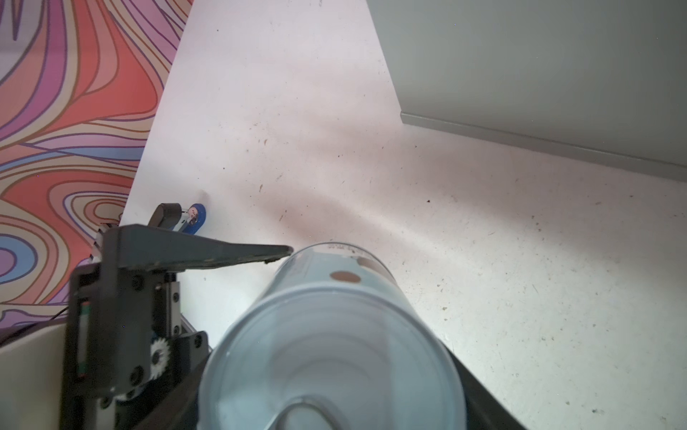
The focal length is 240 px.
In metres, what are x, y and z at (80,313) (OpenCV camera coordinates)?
(-0.117, 0.044, 0.113)

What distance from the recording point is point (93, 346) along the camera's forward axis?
10.7 centimetres

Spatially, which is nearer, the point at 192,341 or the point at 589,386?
the point at 192,341

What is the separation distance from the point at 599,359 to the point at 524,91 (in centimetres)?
19.9

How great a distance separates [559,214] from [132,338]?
307 millimetres

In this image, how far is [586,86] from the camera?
0.134 meters

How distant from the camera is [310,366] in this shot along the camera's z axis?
0.229ft

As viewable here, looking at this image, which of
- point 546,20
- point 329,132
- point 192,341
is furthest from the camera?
point 329,132

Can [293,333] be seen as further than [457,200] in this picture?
No

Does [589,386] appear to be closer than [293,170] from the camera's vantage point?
Yes

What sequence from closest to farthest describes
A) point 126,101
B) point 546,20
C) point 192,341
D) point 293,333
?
point 293,333
point 546,20
point 192,341
point 126,101

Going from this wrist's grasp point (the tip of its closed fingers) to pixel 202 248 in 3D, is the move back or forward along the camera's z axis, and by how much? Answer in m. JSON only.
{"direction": "forward", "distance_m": 0.030}

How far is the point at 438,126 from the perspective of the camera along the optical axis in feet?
0.801

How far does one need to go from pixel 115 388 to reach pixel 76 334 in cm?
3.1

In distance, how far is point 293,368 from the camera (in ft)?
0.230

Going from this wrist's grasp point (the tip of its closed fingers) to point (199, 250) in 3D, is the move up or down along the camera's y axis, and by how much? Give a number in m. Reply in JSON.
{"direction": "up", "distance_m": 0.033}

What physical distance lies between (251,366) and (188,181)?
16.84 inches

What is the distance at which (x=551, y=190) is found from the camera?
207mm

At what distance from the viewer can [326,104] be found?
0.315 m

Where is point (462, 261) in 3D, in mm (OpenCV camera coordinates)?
(128, 43, 231)

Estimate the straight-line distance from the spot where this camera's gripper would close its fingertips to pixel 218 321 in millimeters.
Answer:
326

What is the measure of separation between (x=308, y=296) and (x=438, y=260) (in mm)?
209

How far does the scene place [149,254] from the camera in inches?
4.59

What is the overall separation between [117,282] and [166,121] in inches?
18.24

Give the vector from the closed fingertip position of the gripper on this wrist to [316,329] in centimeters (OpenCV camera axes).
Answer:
(-0.3, -2.0, -2.6)

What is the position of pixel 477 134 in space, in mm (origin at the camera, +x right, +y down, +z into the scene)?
(141, -70, 228)

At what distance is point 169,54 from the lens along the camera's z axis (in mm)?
525
